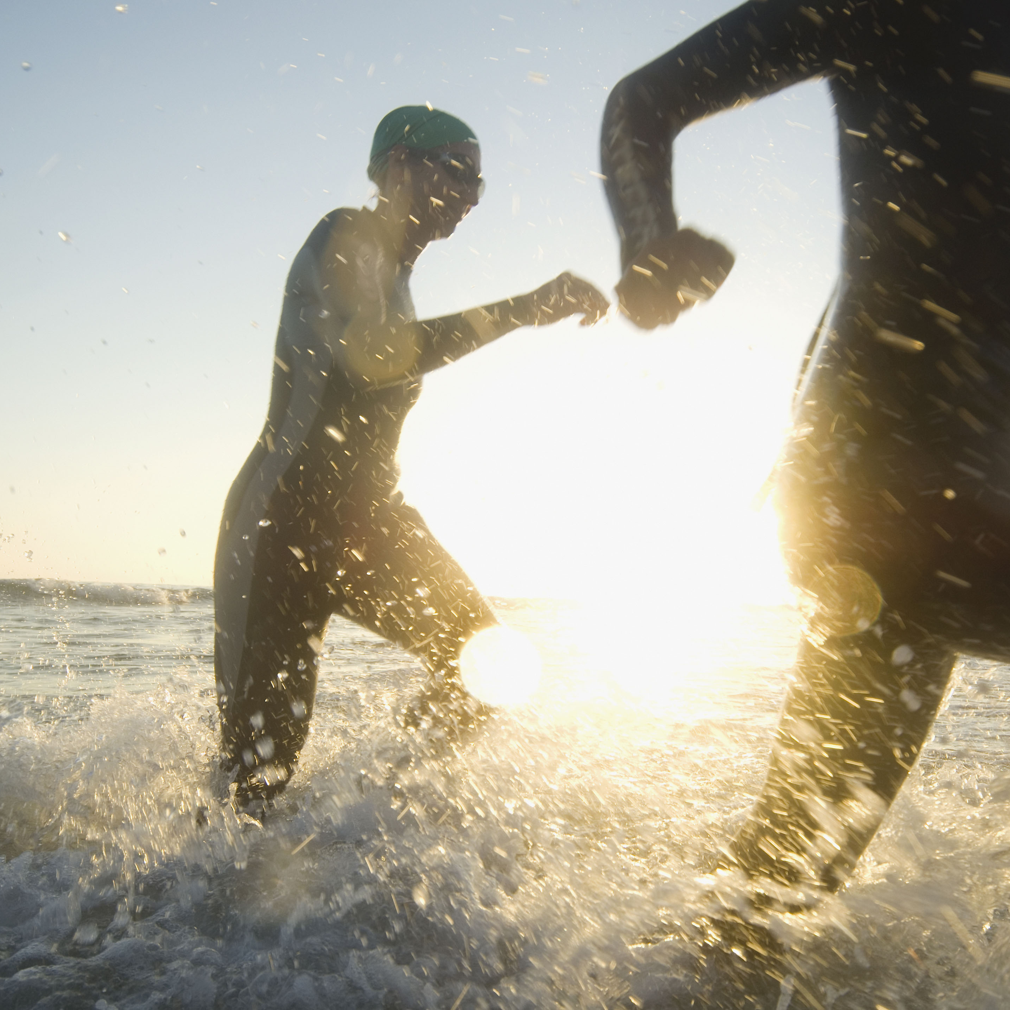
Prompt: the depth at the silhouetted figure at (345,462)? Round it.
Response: The silhouetted figure at (345,462) has a depth from the camera of 2.1 m.

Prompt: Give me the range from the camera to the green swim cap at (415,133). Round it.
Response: From where the picture was taken, the green swim cap at (415,133) is about 2.1 m away.

